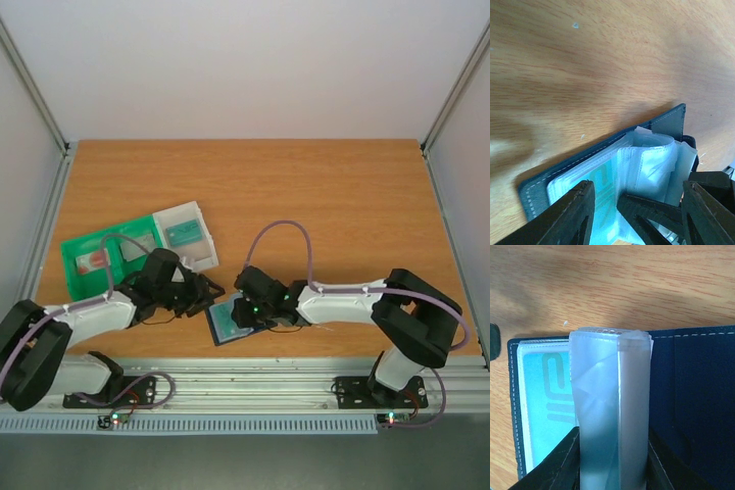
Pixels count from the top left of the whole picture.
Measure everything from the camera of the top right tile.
the sleeves at (648, 158) forward separation from fingertips along the gripper's axis ... 4 cm
